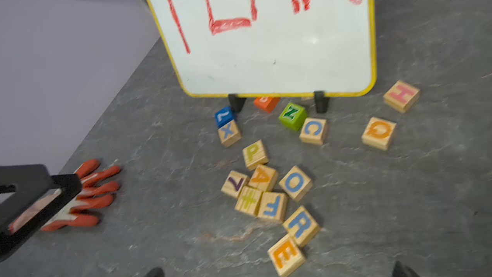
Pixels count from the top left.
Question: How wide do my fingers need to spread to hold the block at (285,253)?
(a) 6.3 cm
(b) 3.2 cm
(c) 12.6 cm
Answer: b

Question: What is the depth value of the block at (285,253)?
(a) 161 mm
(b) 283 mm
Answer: b

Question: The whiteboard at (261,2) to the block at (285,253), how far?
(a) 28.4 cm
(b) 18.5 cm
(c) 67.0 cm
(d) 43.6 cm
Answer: a

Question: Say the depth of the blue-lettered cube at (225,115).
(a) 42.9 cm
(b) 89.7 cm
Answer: a

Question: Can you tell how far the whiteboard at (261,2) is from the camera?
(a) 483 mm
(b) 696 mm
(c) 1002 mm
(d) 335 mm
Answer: d

